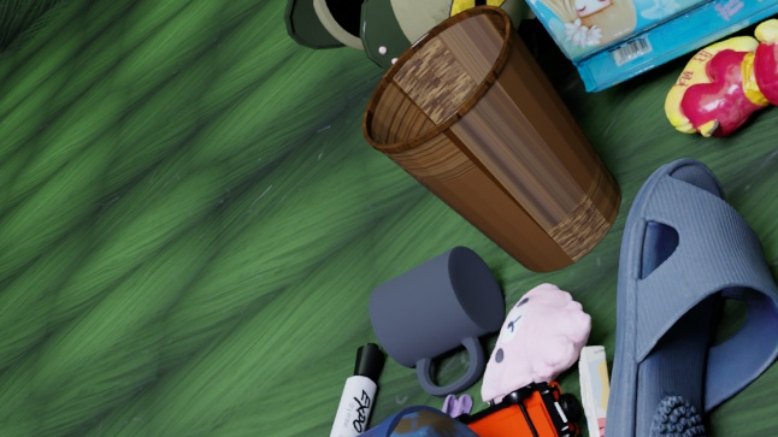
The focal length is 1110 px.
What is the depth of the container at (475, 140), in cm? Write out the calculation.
Endpoints: (399, 56), (613, 224)
True size ≈ 20.2 cm
Size in pixels = sqrt((613 - 399)^2 + (224 - 56)^2) = 272 px
Depth = focal length * true size / size in pixels = 1110 * 20.2 / 272 = 82.4 cm
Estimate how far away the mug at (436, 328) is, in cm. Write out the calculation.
Endpoints: (378, 344), (500, 283)
True size ≈ 10.4 cm
Size in pixels = sqrt((500 - 378)^2 + (344 - 283)^2) = 136 px
Depth = focal length * true size / size in pixels = 1110 * 10.4 / 136 = 84.9 cm
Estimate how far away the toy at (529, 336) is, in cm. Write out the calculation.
Endpoints: (557, 285), (491, 404)
True size ≈ 9.3 cm
Size in pixels = sqrt((557 - 491)^2 + (404 - 285)^2) = 136 px
Depth = focal length * true size / size in pixels = 1110 * 9.3 / 136 = 75.9 cm
